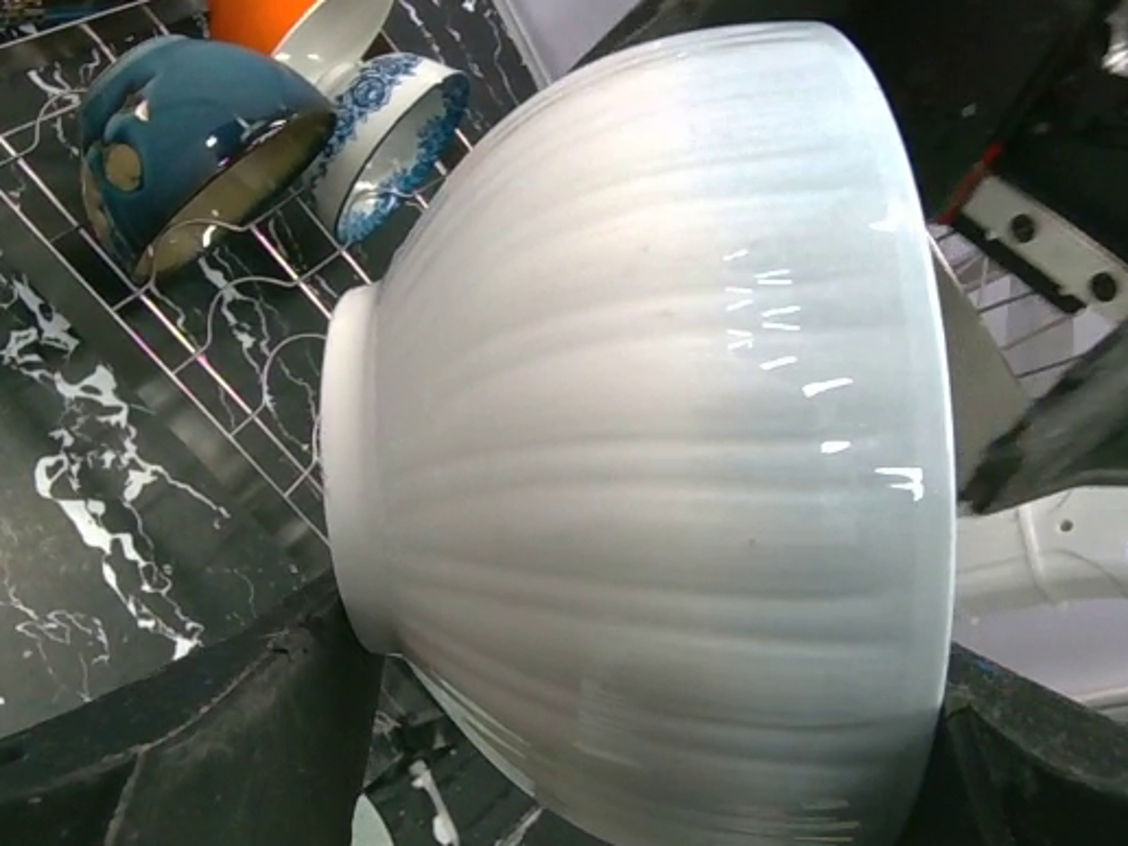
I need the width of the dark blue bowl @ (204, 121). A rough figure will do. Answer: The dark blue bowl @ (204, 121) is approximately 10 cm in width.
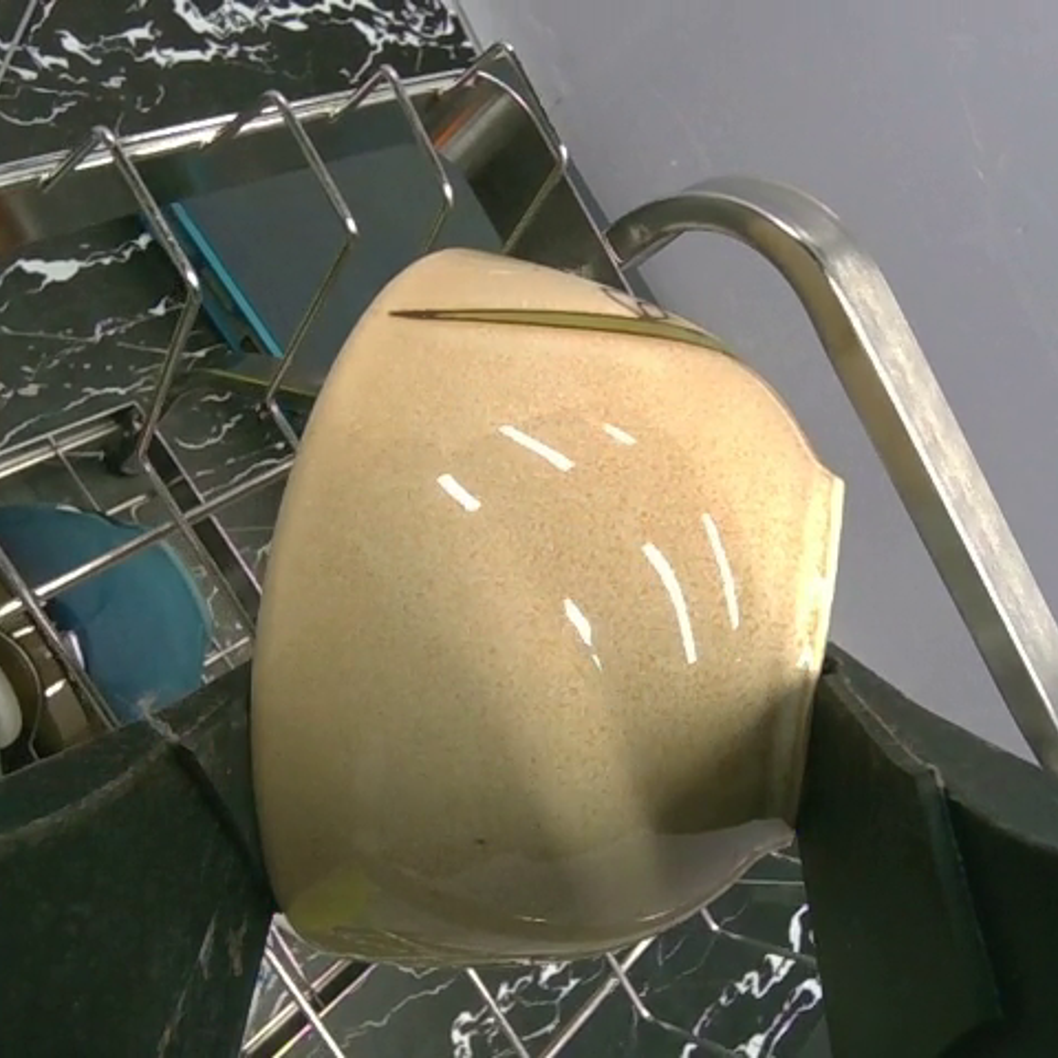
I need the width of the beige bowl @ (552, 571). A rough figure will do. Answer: The beige bowl @ (552, 571) is approximately 6 cm in width.
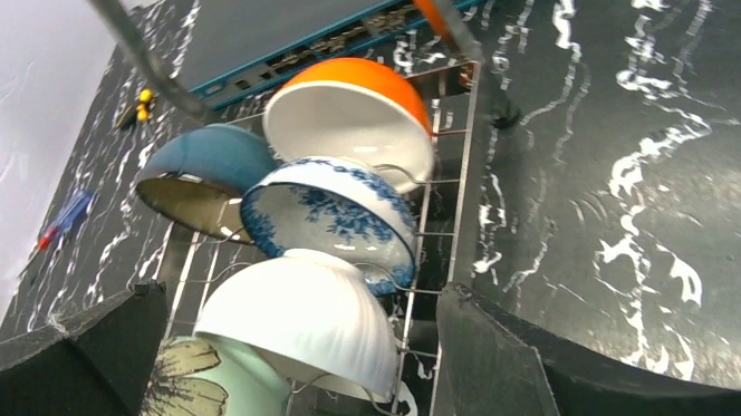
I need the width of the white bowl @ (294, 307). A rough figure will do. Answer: The white bowl @ (294, 307) is approximately 10 cm in width.
